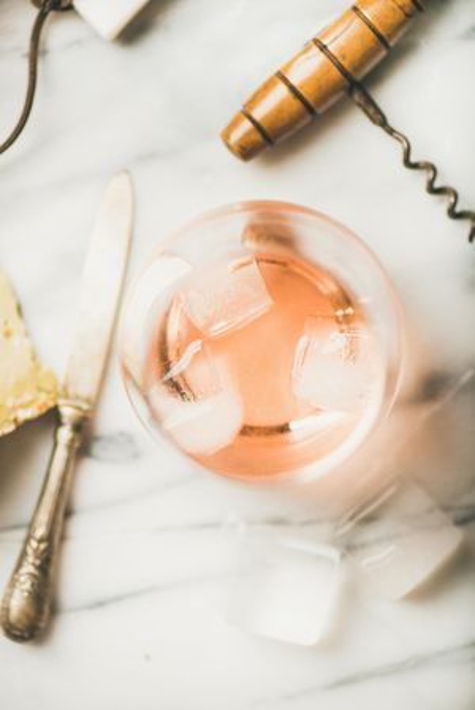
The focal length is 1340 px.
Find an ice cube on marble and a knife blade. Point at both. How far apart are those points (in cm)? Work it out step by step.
Ice cube on marble: at (401, 540), depth ≈ 51.5 cm
Knife blade: at (100, 293), depth ≈ 51.4 cm
Offset in the image plane ≈ 14.9 cm
Depth offset = 51.5 - 51.4 = 0.1 cm
Straight-line distance = sqrt(offset in the image plane^2 + depth offset^2) = sqrt(14.9^2 + 0.1^2) = 14.9 cm
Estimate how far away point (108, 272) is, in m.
0.514
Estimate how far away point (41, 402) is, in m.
0.509
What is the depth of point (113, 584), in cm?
52.8
